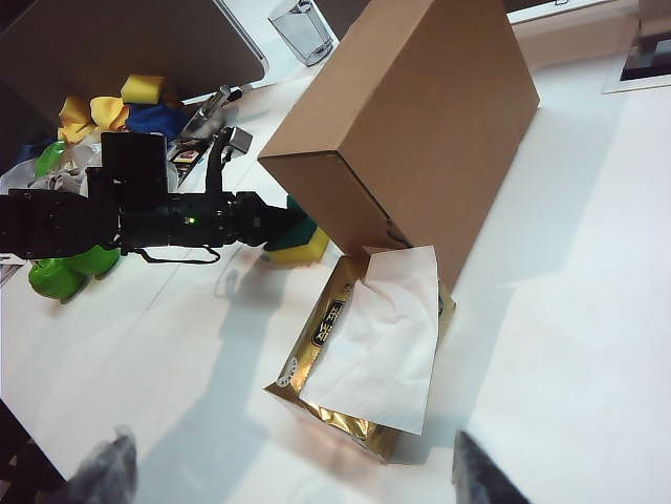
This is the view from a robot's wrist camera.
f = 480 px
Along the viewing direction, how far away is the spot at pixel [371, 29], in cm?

38.3 cm

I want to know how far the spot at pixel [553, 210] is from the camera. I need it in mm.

400 mm

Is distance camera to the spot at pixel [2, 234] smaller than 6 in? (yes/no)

no

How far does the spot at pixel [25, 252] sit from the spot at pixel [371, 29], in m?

0.343 m

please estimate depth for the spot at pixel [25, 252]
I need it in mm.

407 mm

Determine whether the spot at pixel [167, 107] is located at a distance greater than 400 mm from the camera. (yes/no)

yes

